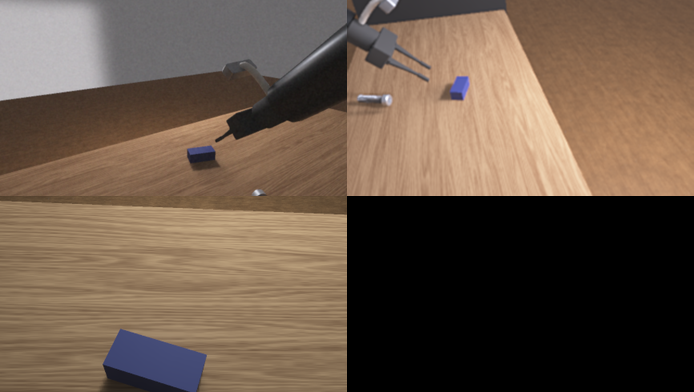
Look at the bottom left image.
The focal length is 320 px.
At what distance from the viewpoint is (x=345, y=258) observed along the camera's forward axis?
1.246 ft

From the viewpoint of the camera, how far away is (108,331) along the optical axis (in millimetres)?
312

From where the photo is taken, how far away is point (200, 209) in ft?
1.390

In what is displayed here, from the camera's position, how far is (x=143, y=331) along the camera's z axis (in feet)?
1.025

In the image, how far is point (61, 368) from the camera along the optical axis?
0.289 m

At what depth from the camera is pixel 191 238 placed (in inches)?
15.39

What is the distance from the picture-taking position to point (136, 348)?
27.0 centimetres

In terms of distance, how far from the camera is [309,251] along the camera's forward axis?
1.263 feet

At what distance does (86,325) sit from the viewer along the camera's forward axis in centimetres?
31.5

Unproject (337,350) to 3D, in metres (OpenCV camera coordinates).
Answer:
(0.161, 0.055, 0.306)

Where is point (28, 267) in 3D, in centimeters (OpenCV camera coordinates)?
(-15.5, -2.9, 35.6)
